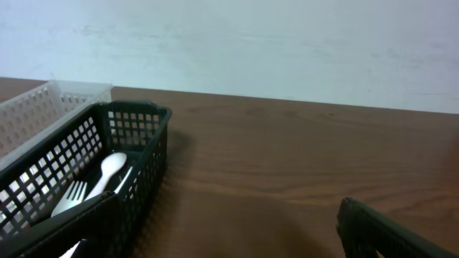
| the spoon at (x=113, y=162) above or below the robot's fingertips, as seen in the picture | above |
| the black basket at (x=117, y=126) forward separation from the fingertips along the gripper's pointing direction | 10 inches |
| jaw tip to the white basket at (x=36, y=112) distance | 17 inches |
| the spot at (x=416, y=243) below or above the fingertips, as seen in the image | below |
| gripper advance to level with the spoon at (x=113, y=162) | 9 inches |
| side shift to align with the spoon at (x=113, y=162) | left by 7 inches |
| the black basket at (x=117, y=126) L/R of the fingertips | left |
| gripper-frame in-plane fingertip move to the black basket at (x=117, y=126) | left by 7 inches, then down by 3 inches |
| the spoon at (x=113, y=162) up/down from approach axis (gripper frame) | down by 5 inches |
